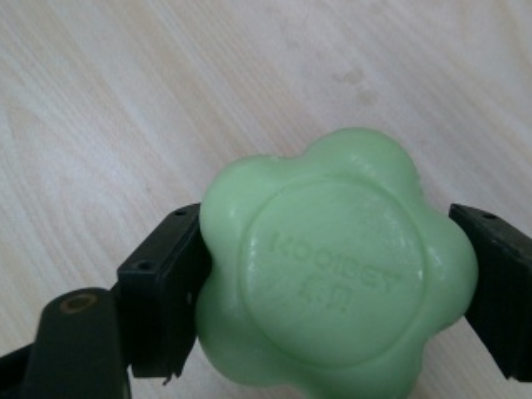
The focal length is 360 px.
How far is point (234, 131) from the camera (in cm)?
14.6
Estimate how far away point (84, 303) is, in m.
0.064
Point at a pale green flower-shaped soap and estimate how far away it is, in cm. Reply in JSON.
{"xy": [344, 277], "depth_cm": 6.8}
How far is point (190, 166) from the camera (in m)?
0.145
